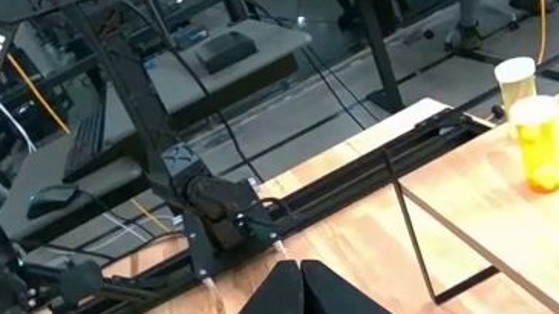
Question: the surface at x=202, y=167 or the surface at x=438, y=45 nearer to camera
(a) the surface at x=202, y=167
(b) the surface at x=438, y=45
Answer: a

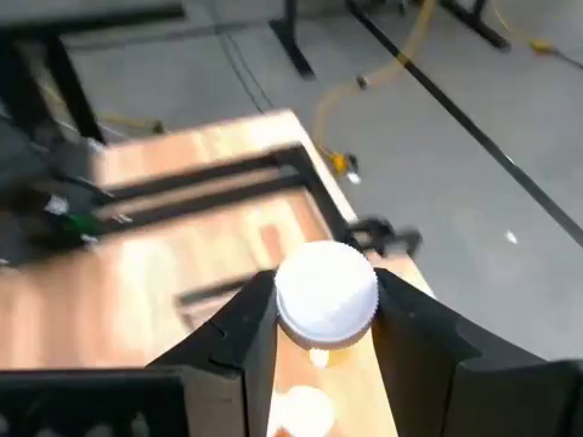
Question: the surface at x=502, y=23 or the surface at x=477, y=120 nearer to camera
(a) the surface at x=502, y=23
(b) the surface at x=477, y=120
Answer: b

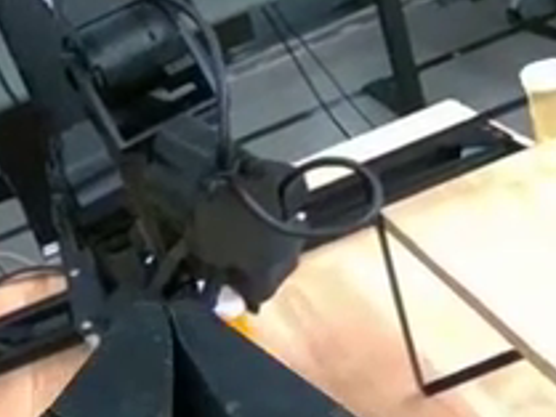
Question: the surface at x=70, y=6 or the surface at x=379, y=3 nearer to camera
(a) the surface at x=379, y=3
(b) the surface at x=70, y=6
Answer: b

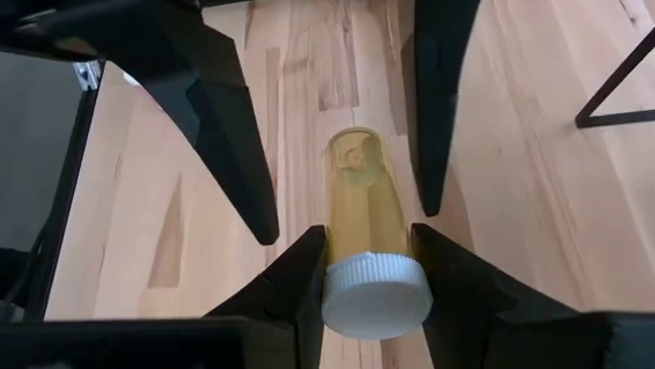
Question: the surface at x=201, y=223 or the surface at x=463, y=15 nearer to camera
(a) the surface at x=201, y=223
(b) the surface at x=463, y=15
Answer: b

